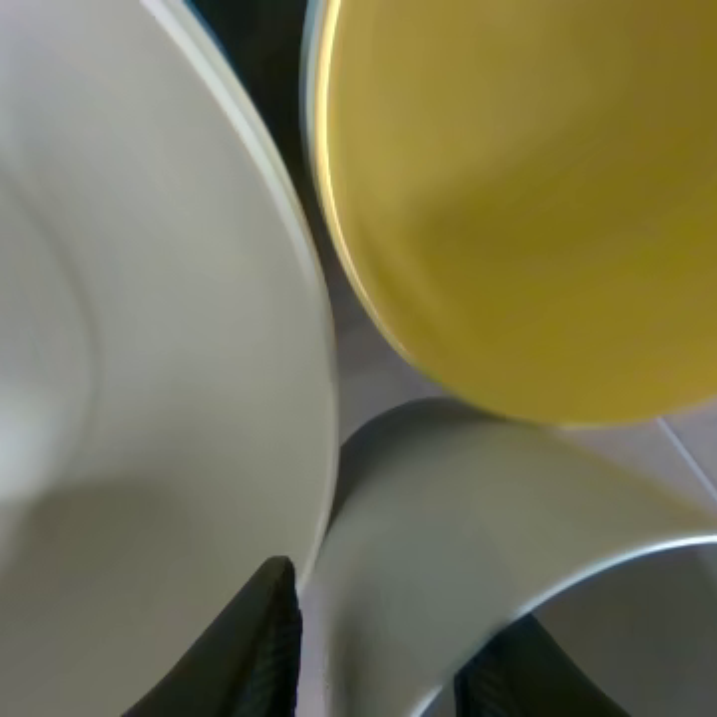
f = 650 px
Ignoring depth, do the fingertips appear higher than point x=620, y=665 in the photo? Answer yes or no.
yes
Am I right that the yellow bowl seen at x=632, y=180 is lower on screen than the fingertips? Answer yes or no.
no
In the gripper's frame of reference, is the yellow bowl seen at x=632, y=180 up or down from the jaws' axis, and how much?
up by 4.6 cm
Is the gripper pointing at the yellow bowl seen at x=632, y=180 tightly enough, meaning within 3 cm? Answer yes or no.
no
